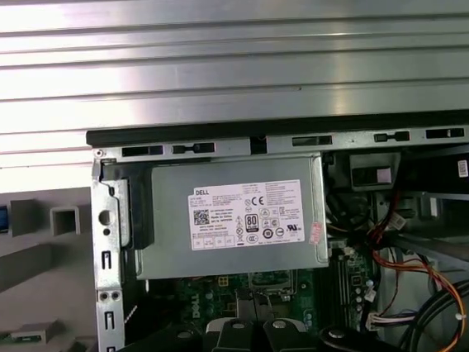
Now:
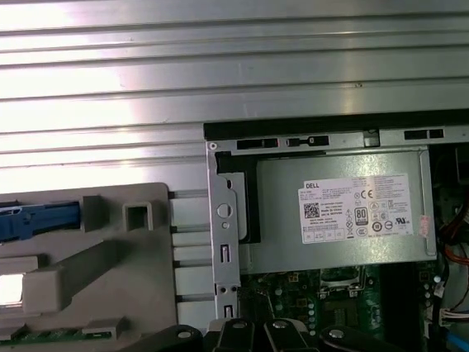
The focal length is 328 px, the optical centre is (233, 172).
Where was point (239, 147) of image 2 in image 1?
[124, 154]
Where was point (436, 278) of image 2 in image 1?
[368, 283]
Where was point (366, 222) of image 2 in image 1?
[256, 229]
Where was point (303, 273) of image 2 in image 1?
[235, 277]
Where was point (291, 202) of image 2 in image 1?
[181, 208]
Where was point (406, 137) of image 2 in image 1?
[294, 144]
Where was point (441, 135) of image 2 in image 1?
[330, 142]
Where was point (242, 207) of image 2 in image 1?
[125, 214]
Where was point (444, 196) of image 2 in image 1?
[380, 199]
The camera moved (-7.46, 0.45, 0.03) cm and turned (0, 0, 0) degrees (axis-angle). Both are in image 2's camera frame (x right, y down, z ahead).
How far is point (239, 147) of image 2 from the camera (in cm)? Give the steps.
In image 1: (124, 154)
Lens distortion: small
Corrected for the turn = (124, 154) rotated by (0, 0, 0) degrees = (124, 154)
Disparity in x = 124 − 239 = -115 px
Pixels from centre = 124 − 233 = -109 px
Depth = (focal length × move right − pixels from centre × move ahead) ÷ disparity = (328 × (-7.46) − (-109) × 0.03) ÷ (-115) = (-2446.88 − (-3.27)) ÷ (-115) = -2443.61 ÷ (-115) = 21.2 cm
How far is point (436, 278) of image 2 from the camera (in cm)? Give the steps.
In image 1: (368, 283)
Lens distortion: small
Corrected for the turn = (368, 283) rotated by (0, 0, 0) degrees = (368, 283)
Disparity in x = 368 − 436 = -68 px
Pixels from centre = 368 − 233 = 135 px
Depth = (focal length × move right − pixels from centre × move ahead) ÷ disparity = (328 × (-7.46) − 135 × 0.03) ÷ (-68) = (-2446.88 − 4.05) ÷ (-68) = -2450.93 ÷ (-68) = 36.0 cm
